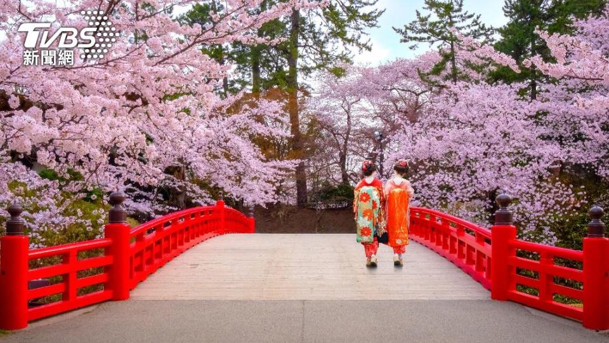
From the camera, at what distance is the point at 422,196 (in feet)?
69.2

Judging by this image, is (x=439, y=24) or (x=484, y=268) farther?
(x=439, y=24)

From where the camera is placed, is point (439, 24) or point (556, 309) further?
point (439, 24)

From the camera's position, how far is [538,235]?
50.2 ft

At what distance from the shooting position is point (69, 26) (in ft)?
23.4

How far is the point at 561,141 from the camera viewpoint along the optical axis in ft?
67.3

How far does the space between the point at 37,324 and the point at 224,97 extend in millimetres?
26620

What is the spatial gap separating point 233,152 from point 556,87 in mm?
11819

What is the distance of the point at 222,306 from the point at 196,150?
10636 millimetres

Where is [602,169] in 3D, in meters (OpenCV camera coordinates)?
(9.10, -0.07, 17.98)

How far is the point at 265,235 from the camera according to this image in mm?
16172

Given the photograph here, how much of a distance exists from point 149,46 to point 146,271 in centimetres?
305

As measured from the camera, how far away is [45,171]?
18125 mm

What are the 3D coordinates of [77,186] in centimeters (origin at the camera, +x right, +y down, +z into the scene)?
(-346, 23, 896)

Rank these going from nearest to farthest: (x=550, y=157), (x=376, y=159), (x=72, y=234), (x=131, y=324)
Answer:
1. (x=131, y=324)
2. (x=72, y=234)
3. (x=550, y=157)
4. (x=376, y=159)

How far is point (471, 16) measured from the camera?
24047mm

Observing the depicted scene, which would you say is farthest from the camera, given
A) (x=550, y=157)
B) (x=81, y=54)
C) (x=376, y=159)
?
(x=376, y=159)

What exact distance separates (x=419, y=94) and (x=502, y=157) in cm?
1149

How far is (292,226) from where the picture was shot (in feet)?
95.1

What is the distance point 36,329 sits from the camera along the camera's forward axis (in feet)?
18.1

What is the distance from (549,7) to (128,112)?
2135 centimetres

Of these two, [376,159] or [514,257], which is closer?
[514,257]

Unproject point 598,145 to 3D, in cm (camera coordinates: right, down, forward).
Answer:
(915, -82, 1833)
